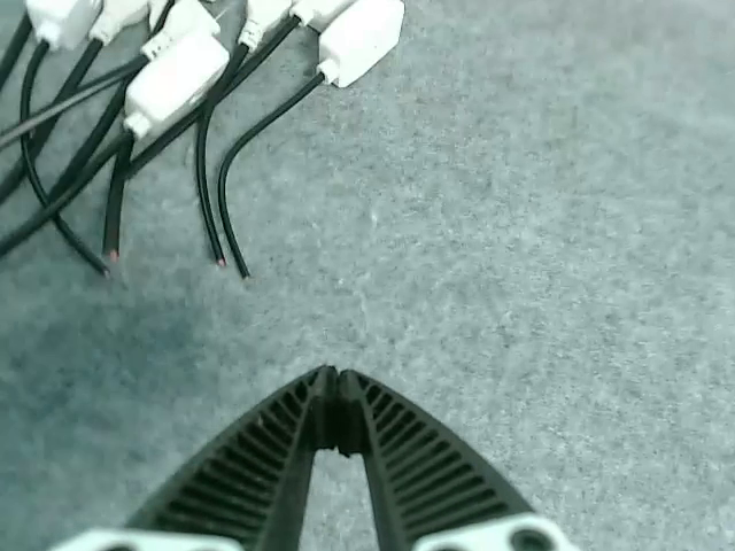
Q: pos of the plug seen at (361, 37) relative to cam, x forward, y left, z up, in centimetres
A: (25.8, 1.0, 11.9)
